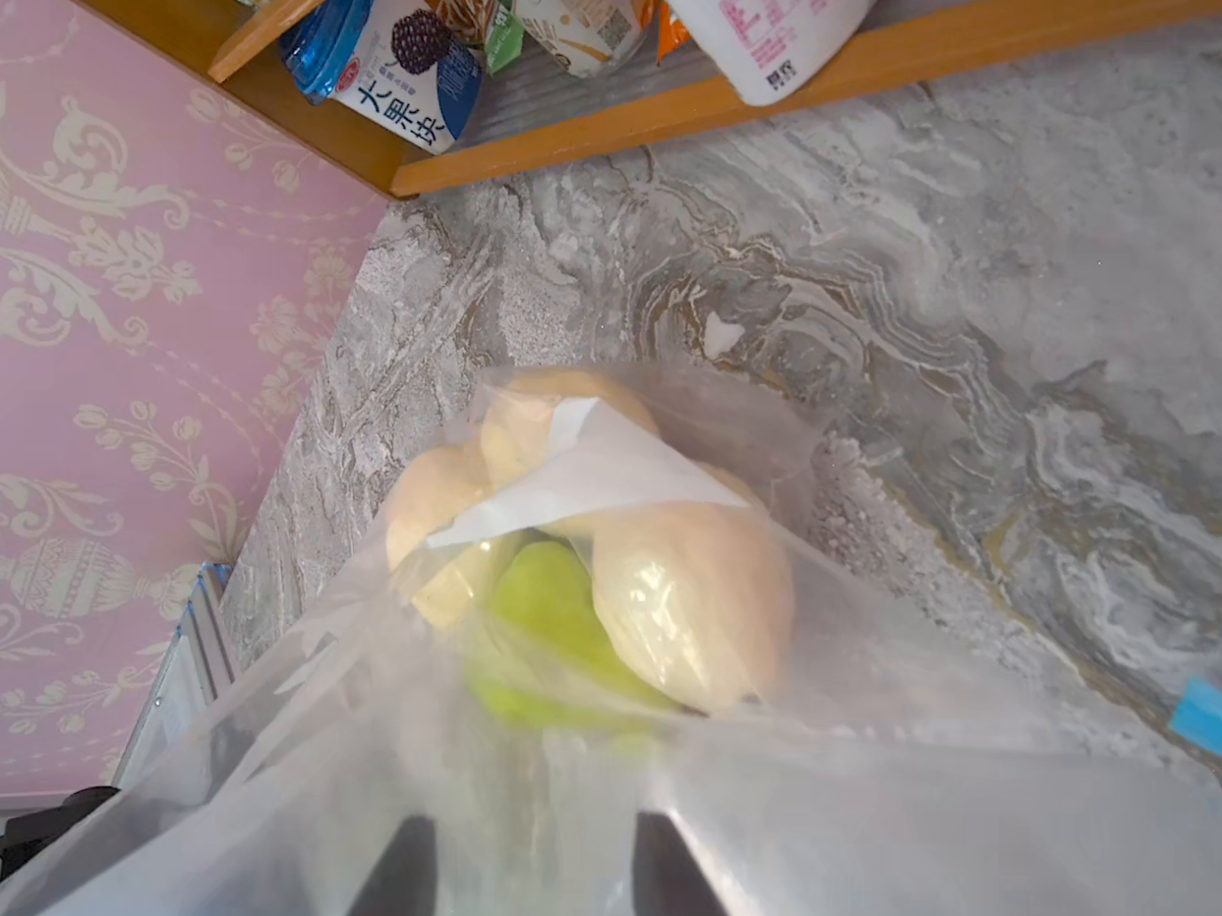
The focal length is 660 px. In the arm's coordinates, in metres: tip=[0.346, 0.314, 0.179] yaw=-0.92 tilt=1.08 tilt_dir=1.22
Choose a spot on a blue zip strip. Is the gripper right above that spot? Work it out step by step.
Blue zip strip: at (1211, 721)
Going straight down, the gripper lands at: (913, 805)
Offset right in the picture ≈ 0.072 m
Offset up in the picture ≈ 0.020 m
Picture right, in the arm's axes = (cos(yaw), sin(yaw)) = (cos(-0.92), sin(-0.92)) = (0.606, -0.796)
Picture up, in the arm's axes = (-sin(yaw), cos(yaw)) = (0.796, 0.606)
Move = offset right × picture right + offset up × picture up = 0.072 × (0.606, -0.796) + 0.020 × (0.796, 0.606) = (0.060, -0.045) m
Goal = tip + move = (0.346, 0.314) + (0.060, -0.045) = (0.406, 0.269) m
Length of the move = √(0.060² + (-0.045)²) = 0.075 m
Lined up (within 0.02 m)? 0.075 ≥ 0.02, so no
